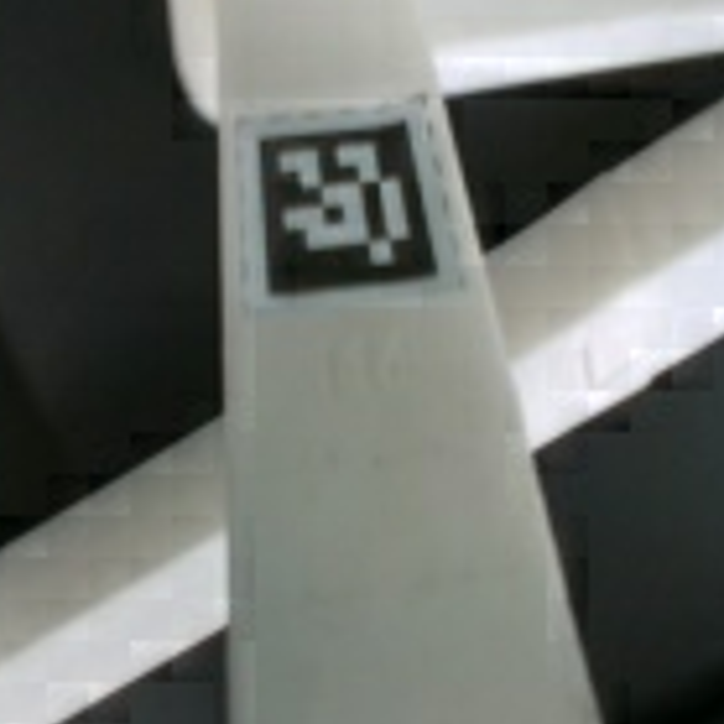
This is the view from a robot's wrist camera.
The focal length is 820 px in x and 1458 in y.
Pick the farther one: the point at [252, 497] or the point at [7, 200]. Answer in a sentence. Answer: I think the point at [7, 200].
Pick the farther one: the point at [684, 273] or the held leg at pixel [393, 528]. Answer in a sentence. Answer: I think the point at [684, 273].
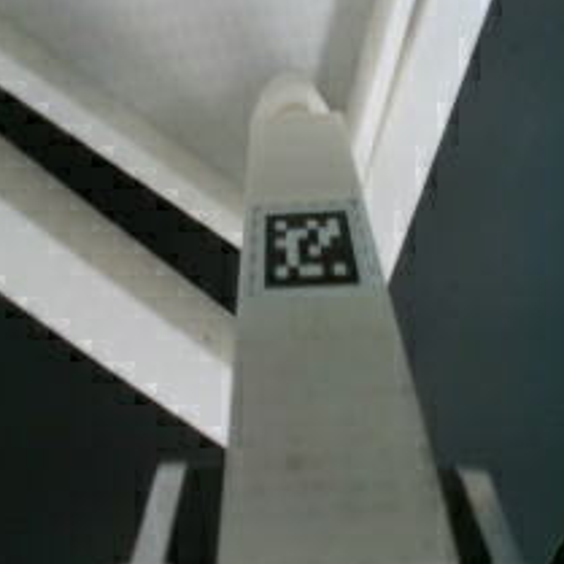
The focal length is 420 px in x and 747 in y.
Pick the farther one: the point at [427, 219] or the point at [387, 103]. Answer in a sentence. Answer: I think the point at [427, 219].
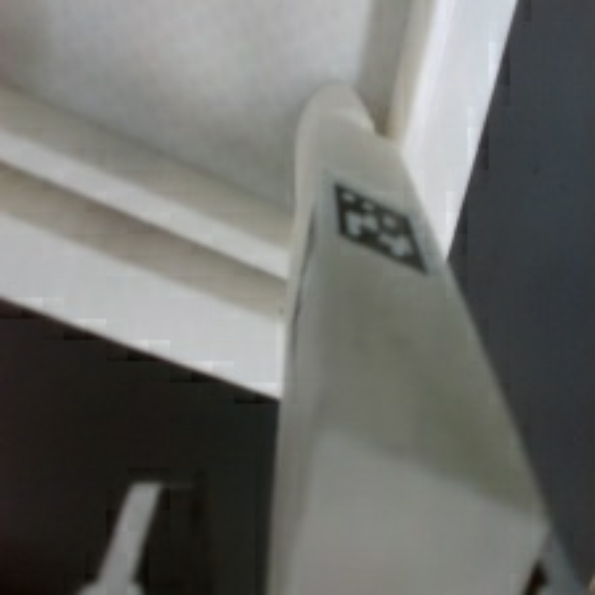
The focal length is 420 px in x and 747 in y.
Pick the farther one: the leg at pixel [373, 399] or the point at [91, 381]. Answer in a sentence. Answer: I think the point at [91, 381].
